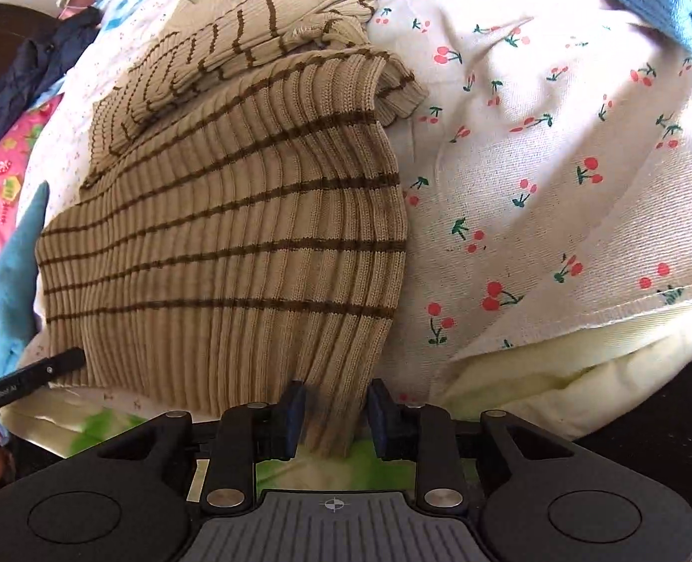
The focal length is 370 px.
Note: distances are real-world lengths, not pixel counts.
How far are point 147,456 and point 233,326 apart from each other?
113 millimetres

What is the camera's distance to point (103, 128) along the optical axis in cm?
30.5

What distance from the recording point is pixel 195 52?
0.246 metres

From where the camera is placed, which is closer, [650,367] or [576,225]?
[650,367]

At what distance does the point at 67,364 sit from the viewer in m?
0.232

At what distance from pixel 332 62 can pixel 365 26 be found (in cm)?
8.4

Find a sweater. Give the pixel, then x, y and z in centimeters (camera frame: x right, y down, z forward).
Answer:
[235, 224], at (-5.8, -3.0, 18.9)

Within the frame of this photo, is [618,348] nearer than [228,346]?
Yes

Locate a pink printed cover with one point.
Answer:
(6, 179)

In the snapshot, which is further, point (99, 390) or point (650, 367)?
point (99, 390)

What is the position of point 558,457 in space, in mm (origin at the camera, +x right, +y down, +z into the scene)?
(46, 37, 64)

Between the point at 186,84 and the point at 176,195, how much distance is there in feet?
0.329

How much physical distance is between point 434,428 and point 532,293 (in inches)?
2.19

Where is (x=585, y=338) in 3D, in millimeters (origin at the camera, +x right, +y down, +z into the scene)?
(71, 16, 92)

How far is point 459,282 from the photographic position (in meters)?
0.142

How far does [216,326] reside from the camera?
184 mm

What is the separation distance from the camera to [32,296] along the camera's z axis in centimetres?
39.1

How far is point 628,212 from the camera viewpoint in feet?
0.286

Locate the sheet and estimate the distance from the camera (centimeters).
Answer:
(558, 165), 12.7 centimeters

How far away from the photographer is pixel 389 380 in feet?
0.499
